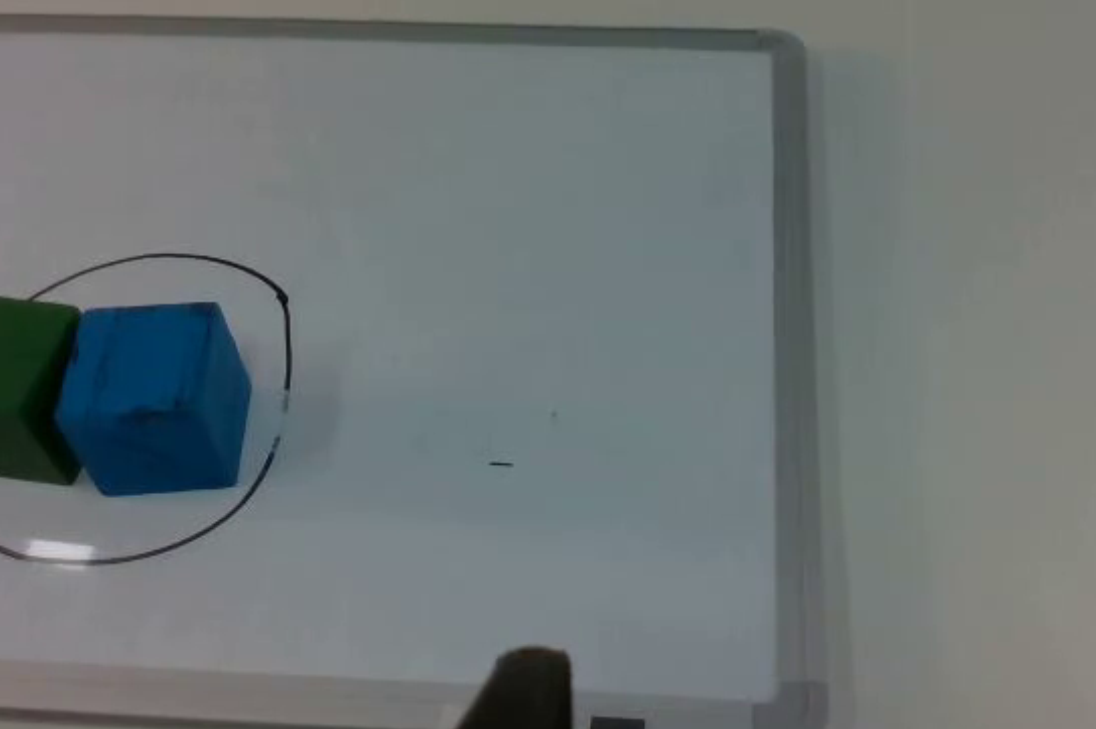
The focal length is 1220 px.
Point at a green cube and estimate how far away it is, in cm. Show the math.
Location: (29, 337)
Edge pixels: (31, 303), (31, 480)
Span in pixels = 480 - 303 = 177 px
Real span ~ 6.5 cm
Distance = focal length * real span / span in pixels = 1220 * 6.5 / 177 = 44.8 cm
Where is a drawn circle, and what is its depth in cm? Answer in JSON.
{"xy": [33, 524], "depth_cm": 45.1}
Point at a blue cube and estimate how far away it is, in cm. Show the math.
Location: (154, 403)
Edge pixels: (58, 405), (249, 394)
Span in pixels = sqrt((249 - 58)**2 + (405 - 394)**2) = 191 px
Real span ~ 7.1 cm
Distance = focal length * real span / span in pixels = 1220 * 7.1 / 191 = 45.4 cm
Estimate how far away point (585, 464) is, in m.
0.461
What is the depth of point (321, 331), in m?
0.508
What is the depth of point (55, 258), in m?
0.540
